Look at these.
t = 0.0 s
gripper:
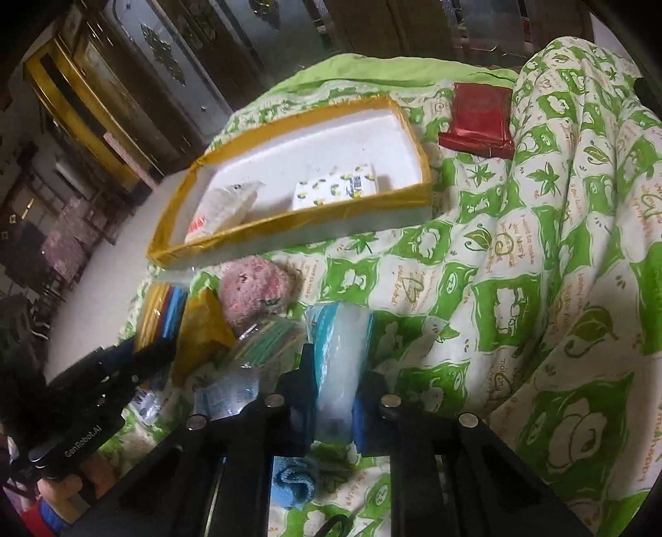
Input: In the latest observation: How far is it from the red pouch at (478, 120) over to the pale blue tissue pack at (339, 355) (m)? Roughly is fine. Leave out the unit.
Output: 0.27
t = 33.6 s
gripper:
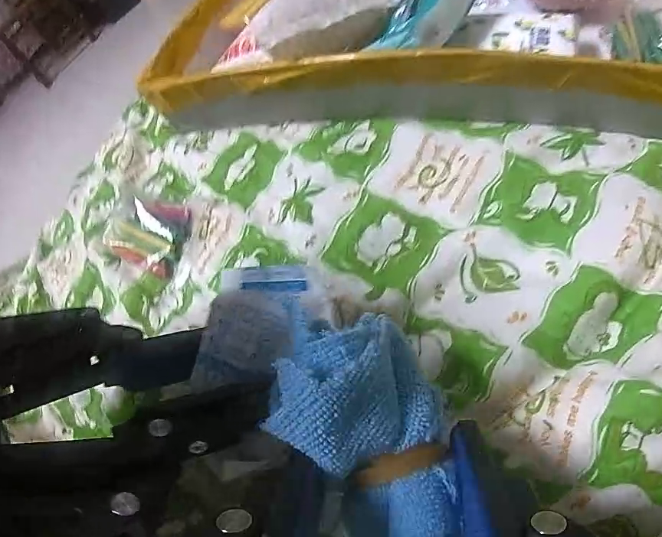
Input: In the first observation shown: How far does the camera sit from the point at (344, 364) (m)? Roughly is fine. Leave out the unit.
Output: 0.09
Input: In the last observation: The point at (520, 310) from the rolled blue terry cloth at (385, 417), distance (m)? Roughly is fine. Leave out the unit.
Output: 0.07
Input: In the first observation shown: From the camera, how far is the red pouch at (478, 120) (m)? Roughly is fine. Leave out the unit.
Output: 0.19
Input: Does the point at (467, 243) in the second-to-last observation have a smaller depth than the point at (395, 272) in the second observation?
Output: yes
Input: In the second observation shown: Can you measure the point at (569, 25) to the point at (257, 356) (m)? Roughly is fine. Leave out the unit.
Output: 0.19
